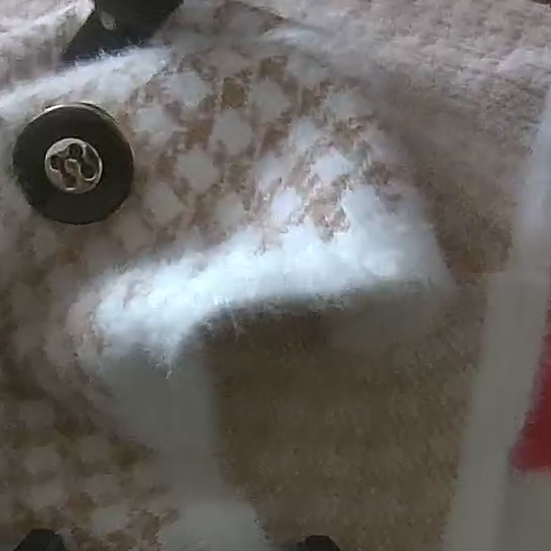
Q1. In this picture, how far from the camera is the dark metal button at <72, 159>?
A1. about 156 mm

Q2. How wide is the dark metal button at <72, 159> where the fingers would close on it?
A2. about 24 mm

